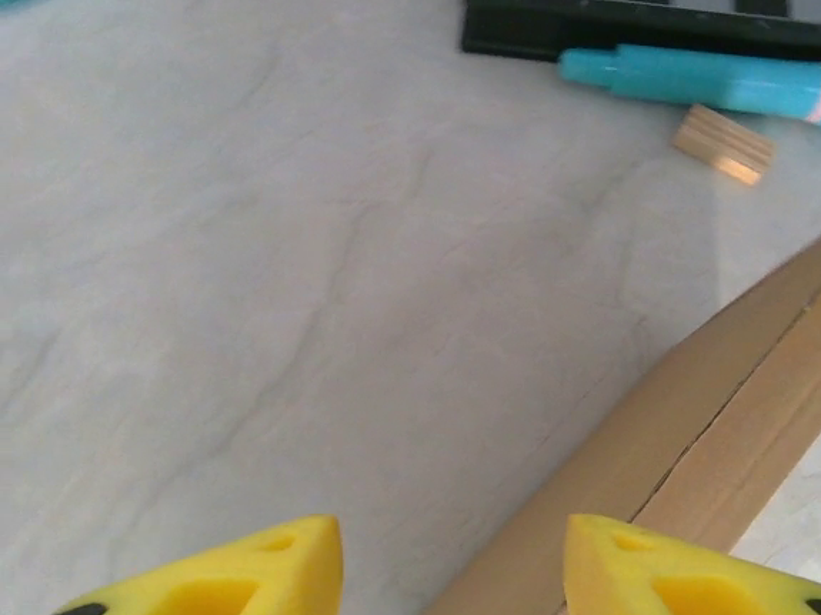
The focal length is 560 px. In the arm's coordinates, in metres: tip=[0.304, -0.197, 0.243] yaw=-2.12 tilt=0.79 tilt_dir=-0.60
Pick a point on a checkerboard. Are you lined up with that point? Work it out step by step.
Checkerboard: pixel (671, 20)
Going straight down, the gripper lands at: (432, 532)
Offset right in the image ≈ 0.154 m
Offset up in the image ≈ 0.312 m
Image right, in the arm's axes = (cos(yaw), sin(yaw)) = (cos(-2.12), sin(-2.12)) = (-0.522, -0.853)
Image up, in the arm's axes = (-sin(yaw), cos(yaw)) = (0.853, -0.522)
Move = offset right × image right + offset up × image up = 0.154 × (-0.522, -0.853) + 0.312 × (0.853, -0.522) = (0.186, -0.294) m
Target = tip + move = (0.304, -0.197) + (0.186, -0.294) = (0.490, -0.491) m
Distance to move = √(0.186² + (-0.294)²) = 0.348 m
Lined up (within 0.02 m)? 0.348 ≥ 0.02, so no
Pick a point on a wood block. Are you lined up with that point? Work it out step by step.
Wood block: pixel (724, 144)
Going straight down, the gripper lands at: (432, 532)
Offset right in the image ≈ 0.191 m
Offset up in the image ≈ 0.239 m
Image right, in the arm's axes = (cos(yaw), sin(yaw)) = (cos(-2.12), sin(-2.12)) = (-0.522, -0.853)
Image up, in the arm's axes = (-sin(yaw), cos(yaw)) = (0.853, -0.522)
Move = offset right × image right + offset up × image up = 0.191 × (-0.522, -0.853) + 0.239 × (0.853, -0.522) = (0.104, -0.288) m
Target = tip + move = (0.304, -0.197) + (0.104, -0.288) = (0.408, -0.485) m
Distance to move = √(0.104² + (-0.288)²) = 0.306 m
Lined up (within 0.02 m)? 0.306 ≥ 0.02, so no
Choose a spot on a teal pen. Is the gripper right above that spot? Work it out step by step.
Teal pen: pixel (728, 86)
Going straight down, the gripper lands at: (432, 532)
Offset right in the image ≈ 0.193 m
Offset up in the image ≈ 0.274 m
Image right, in the arm's axes = (cos(yaw), sin(yaw)) = (cos(-2.12), sin(-2.12)) = (-0.522, -0.853)
Image up, in the arm's axes = (-sin(yaw), cos(yaw)) = (0.853, -0.522)
Move = offset right × image right + offset up × image up = 0.193 × (-0.522, -0.853) + 0.274 × (0.853, -0.522) = (0.133, -0.308) m
Target = tip + move = (0.304, -0.197) + (0.133, -0.308) = (0.437, -0.505) m
Distance to move = √(0.133² + (-0.308)²) = 0.335 m
Lined up (within 0.02 m)? 0.335 ≥ 0.02, so no
